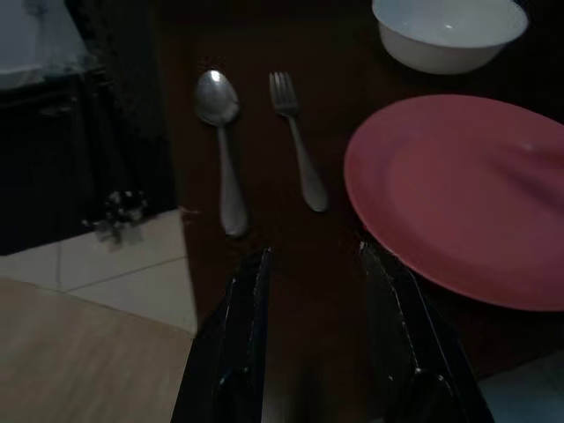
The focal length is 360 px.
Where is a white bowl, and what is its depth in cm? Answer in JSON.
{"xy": [480, 26], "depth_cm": 40.4}
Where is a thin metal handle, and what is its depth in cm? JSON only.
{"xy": [314, 191], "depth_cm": 27.2}
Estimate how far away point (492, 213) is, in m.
0.258
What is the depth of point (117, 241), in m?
1.001
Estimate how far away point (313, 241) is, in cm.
24.7
